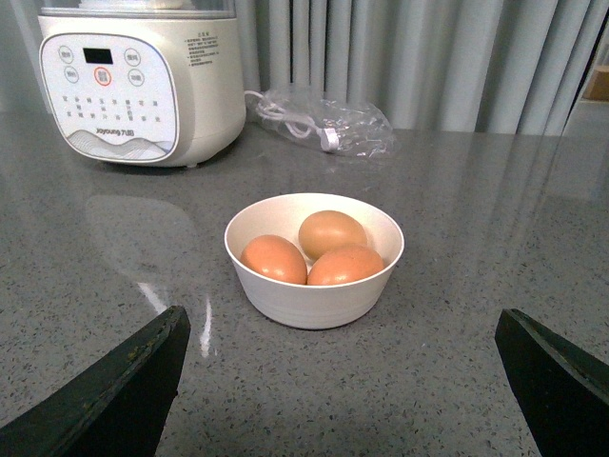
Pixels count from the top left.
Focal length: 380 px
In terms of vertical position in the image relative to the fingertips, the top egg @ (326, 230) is further up.
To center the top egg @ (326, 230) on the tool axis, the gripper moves 7 mm right and 65 mm down.
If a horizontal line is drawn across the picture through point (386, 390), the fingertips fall above it.
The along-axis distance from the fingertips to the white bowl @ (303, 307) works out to 92 mm.
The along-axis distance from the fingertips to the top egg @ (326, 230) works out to 160 mm.
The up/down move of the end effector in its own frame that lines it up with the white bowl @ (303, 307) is 76 mm down.
